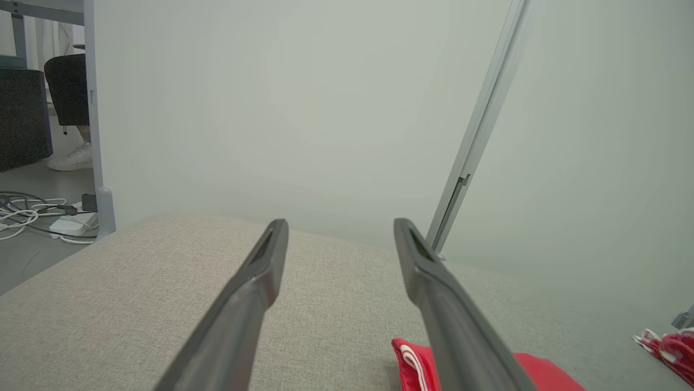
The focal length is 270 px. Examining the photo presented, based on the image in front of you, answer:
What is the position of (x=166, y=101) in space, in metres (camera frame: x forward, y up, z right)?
(0.642, 0.216, -0.436)

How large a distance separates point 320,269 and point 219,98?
19.77 inches

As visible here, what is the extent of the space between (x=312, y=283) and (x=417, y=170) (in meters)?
0.475

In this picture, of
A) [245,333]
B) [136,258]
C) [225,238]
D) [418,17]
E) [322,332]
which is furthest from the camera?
[418,17]

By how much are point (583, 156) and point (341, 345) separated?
0.809m

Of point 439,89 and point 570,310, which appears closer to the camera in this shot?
point 570,310

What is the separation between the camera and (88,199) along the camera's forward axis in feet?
3.562

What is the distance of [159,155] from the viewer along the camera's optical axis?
690 mm

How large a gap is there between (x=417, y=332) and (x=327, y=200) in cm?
48.0

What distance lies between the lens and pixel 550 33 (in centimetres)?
60.5

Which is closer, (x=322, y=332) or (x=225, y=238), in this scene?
(x=322, y=332)

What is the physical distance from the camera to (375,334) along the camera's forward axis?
291 millimetres

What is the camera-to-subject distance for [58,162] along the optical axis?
148.1 cm

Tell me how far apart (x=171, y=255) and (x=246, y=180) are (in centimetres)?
38.3

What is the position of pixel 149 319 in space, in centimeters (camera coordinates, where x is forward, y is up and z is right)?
(25.5, -12.7, -19.1)

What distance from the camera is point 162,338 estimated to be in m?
0.240

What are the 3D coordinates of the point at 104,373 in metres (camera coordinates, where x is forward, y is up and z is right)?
(0.202, -0.147, -0.192)

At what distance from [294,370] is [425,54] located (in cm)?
66.0

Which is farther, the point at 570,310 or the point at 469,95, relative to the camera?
the point at 469,95

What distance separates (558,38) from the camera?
23.91 inches

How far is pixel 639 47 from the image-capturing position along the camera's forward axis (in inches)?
23.55

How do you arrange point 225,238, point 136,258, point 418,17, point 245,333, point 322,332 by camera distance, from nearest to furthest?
1. point 245,333
2. point 322,332
3. point 136,258
4. point 225,238
5. point 418,17

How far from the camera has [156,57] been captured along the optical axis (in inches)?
23.92
